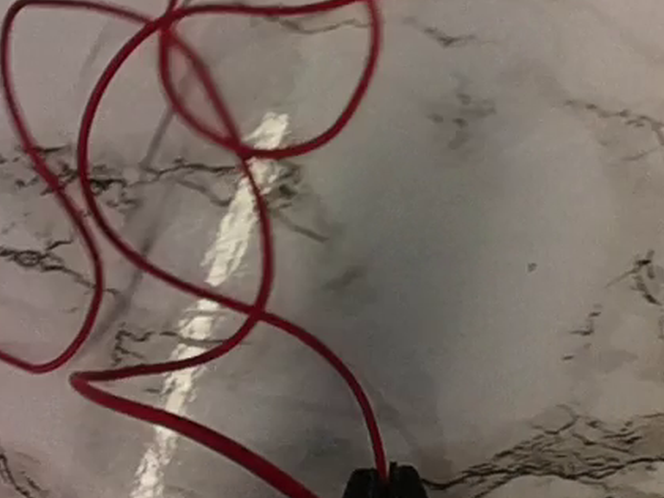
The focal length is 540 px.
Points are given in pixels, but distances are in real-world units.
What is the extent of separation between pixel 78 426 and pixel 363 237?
7.7cm

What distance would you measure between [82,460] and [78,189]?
0.061 m

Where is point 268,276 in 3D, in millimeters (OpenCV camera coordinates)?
(-13, 6, 111)

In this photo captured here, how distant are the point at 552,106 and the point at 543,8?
2.5 cm

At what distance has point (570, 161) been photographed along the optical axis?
114 millimetres

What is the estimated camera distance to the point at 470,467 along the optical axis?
0.113 meters

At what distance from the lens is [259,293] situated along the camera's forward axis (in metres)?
0.111

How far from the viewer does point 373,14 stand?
0.112m

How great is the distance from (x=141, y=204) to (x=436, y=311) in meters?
0.066

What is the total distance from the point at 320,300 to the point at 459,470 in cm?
5.0

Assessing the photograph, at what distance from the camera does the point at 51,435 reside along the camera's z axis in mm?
109

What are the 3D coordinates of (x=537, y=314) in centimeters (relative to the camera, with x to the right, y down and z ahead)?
(4.5, 1.5, 11.4)

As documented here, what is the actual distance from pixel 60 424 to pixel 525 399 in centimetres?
10.5

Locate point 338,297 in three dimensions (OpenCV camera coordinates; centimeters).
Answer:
(0.1, 1.0, 11.2)

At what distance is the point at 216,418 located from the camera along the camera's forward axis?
11.1 centimetres

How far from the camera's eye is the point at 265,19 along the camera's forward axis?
4.38 inches

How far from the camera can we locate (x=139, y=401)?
4.34 inches

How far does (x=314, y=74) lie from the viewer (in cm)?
11.2
